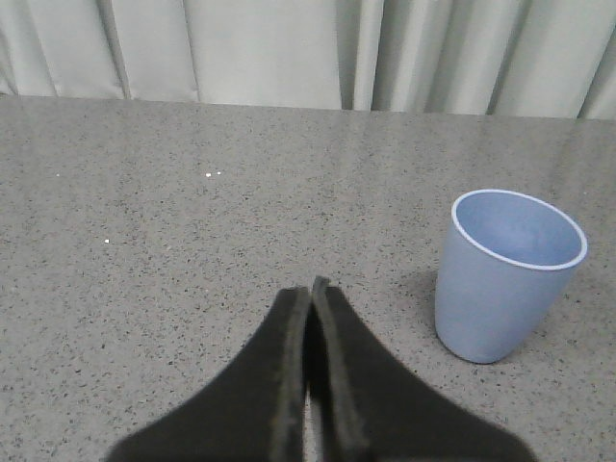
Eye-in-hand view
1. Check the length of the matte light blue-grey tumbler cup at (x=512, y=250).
11.7 cm
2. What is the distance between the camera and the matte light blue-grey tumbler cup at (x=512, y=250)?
33.4 cm
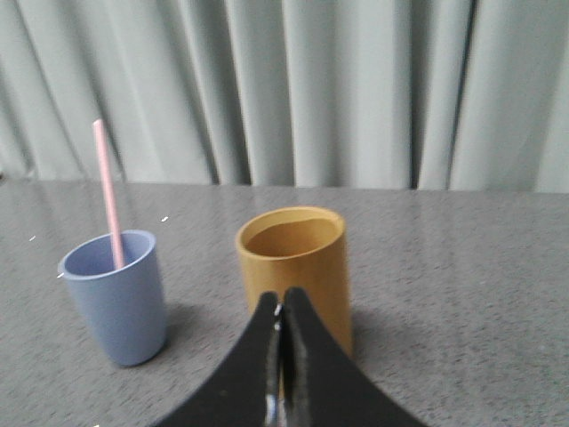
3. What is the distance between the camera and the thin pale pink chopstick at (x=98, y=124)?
40.8 cm
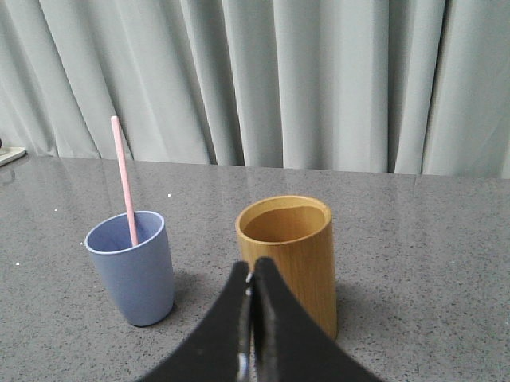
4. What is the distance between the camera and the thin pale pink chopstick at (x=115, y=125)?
42.0 cm
